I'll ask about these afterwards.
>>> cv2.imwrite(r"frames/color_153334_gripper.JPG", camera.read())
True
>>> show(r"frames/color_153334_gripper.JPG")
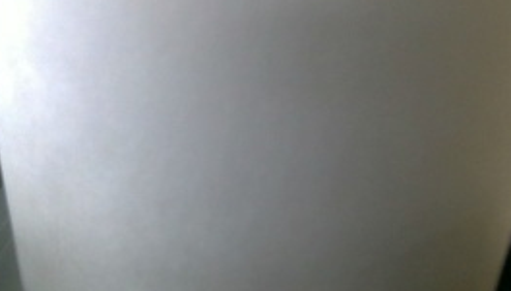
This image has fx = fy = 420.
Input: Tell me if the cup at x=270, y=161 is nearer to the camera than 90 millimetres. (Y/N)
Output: Y
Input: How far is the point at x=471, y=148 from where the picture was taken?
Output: about 50 millimetres
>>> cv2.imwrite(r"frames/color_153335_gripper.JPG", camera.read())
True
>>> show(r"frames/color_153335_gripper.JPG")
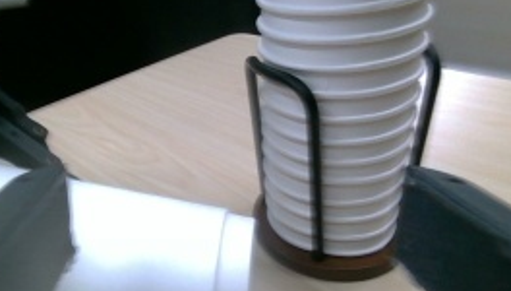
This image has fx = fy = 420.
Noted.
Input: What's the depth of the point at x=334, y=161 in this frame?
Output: about 232 millimetres
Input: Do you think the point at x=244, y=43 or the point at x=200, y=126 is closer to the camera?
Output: the point at x=200, y=126
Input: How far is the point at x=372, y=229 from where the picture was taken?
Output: about 259 millimetres
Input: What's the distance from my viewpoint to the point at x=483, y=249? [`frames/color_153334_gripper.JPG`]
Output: about 59 millimetres
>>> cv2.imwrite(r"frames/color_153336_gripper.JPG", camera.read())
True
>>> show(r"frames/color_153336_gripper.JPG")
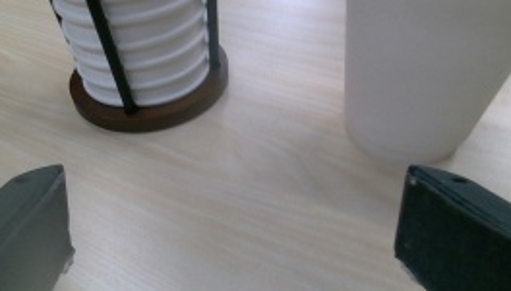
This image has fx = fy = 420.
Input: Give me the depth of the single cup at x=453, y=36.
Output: about 166 millimetres
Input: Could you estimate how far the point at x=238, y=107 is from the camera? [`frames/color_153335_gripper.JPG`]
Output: about 489 millimetres
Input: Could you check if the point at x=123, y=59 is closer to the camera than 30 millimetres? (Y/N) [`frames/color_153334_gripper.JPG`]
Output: N
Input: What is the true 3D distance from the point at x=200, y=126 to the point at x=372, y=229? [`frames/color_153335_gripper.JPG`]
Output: about 244 millimetres
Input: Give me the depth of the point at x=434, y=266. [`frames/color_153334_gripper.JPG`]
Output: about 54 millimetres
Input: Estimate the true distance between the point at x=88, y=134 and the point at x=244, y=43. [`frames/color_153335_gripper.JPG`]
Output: about 339 millimetres
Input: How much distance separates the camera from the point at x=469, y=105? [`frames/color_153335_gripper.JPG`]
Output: about 454 millimetres
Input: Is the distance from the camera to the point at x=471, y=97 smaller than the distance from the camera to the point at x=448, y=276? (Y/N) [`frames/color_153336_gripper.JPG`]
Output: N
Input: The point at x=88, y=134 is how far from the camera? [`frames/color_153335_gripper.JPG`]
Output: about 458 millimetres
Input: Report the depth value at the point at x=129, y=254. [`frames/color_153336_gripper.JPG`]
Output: about 187 millimetres
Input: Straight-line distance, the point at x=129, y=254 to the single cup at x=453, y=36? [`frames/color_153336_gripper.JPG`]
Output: about 159 millimetres
